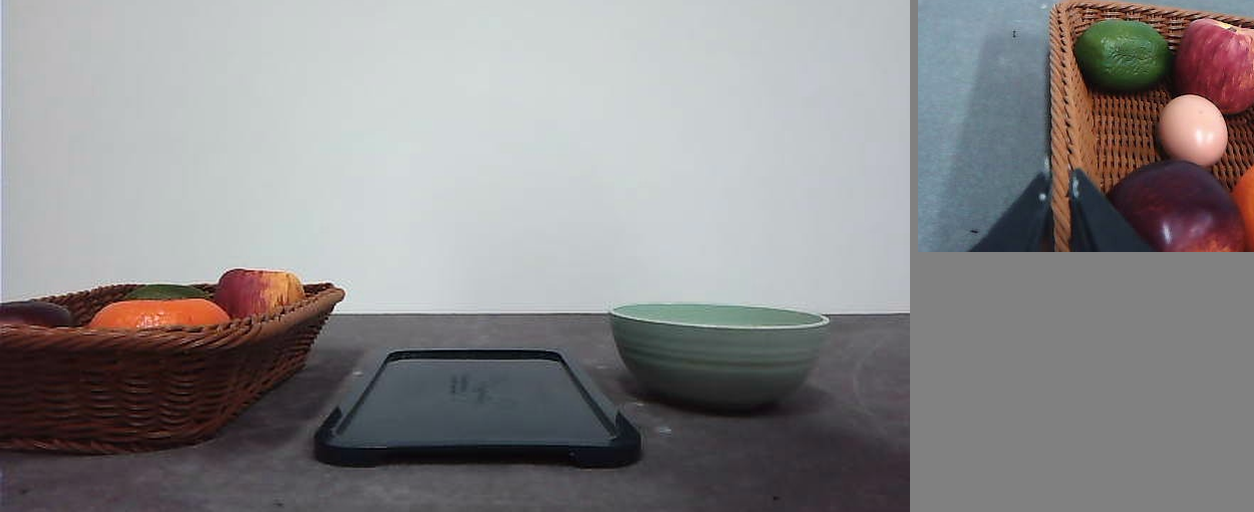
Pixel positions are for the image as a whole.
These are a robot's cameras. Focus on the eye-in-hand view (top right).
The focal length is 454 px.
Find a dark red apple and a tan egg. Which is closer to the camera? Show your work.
Dark red apple: at (1178, 220), depth ≈ 19.3 cm
Tan egg: at (1193, 130), depth ≈ 28.7 cm
Depths: 19.3 < 28.7
Answer: dark red apple
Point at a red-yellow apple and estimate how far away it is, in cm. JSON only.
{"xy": [1223, 63], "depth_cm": 33.4}
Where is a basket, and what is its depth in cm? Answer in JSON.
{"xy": [1073, 136], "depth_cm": 23.6}
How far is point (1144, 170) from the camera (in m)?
0.22
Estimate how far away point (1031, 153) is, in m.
0.31
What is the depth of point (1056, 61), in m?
0.30
